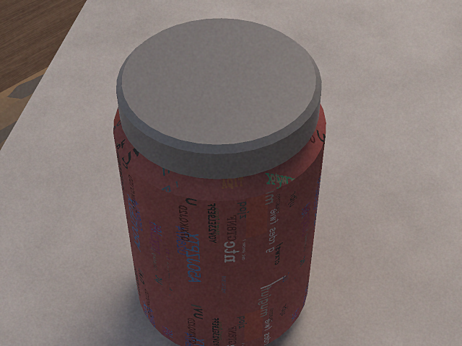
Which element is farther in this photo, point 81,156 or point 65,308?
point 81,156

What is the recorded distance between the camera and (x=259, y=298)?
0.966 feet

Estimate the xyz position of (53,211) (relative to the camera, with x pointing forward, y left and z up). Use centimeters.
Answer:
(37.7, 8.3, -1.8)

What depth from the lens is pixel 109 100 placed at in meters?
0.430

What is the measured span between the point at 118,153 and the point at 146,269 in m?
0.052

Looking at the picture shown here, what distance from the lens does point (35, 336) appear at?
0.331 metres

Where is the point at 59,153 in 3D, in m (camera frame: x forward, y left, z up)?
(0.403, 0.086, 0.010)

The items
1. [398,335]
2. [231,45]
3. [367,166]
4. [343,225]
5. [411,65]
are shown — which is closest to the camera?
[231,45]

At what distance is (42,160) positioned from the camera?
1.311ft

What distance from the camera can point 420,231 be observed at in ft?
1.208

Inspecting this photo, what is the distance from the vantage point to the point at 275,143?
24.3cm

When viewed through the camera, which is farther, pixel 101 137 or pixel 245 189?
pixel 101 137

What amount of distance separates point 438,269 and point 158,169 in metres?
0.157

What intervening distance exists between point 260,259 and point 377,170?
0.446ft

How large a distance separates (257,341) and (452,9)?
0.267 meters

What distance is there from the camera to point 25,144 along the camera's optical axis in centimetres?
40.7

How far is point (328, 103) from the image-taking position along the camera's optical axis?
42.8 centimetres

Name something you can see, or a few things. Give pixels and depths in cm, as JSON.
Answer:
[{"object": "jar", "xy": [220, 179], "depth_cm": 25.0}]
